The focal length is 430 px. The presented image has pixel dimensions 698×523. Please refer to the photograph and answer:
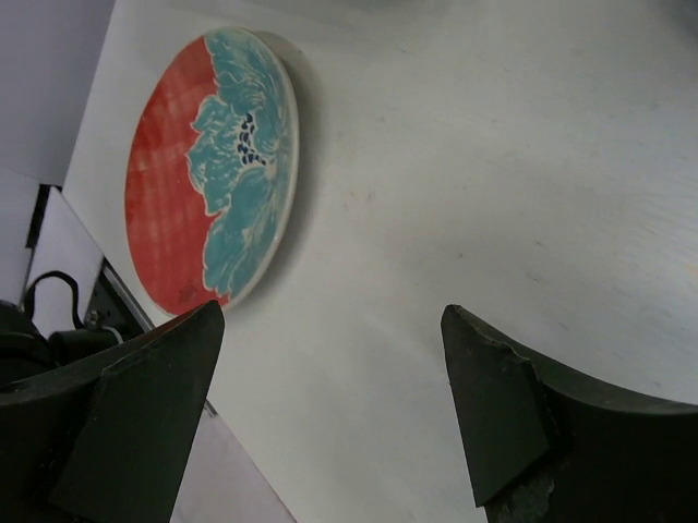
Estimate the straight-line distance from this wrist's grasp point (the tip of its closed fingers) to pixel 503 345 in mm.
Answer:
64

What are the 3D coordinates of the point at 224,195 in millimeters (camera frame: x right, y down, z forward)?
(-94, -55, 321)

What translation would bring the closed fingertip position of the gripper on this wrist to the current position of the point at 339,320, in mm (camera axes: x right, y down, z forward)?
(0, 15, 110)

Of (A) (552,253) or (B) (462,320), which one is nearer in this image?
(B) (462,320)

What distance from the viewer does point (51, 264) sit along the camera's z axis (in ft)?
1.83

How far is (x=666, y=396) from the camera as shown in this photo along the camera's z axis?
16.1cm

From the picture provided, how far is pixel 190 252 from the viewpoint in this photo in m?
0.34

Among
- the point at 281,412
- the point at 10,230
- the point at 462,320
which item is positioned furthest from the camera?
the point at 10,230

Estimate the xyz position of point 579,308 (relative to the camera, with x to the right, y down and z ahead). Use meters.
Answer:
(0.098, 0.017, 0.181)

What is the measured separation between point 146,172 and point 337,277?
22.4cm

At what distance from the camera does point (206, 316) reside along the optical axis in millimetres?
133

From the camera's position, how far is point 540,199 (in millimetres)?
193

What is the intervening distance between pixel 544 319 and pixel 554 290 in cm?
1.4

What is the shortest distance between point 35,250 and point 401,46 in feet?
1.99

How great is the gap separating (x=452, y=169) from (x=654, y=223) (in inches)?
3.65

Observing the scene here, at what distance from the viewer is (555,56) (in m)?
0.19

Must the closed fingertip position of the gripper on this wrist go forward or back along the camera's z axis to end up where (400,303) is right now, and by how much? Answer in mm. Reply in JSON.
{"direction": "forward", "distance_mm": 85}

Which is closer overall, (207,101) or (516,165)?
(516,165)

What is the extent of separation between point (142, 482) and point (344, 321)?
0.562ft

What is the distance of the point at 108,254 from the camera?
18.08 inches

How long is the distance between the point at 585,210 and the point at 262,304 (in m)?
0.21

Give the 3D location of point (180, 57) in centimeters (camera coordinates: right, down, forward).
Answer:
(-13.5, -16.9, 33.8)

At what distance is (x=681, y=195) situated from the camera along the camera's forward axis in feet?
0.53

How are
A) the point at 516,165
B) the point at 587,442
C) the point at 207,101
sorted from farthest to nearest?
the point at 207,101 > the point at 516,165 > the point at 587,442

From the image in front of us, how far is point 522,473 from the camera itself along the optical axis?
0.08 meters

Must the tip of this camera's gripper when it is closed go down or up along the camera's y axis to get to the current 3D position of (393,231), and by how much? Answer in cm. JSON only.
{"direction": "up", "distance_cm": 3.7}
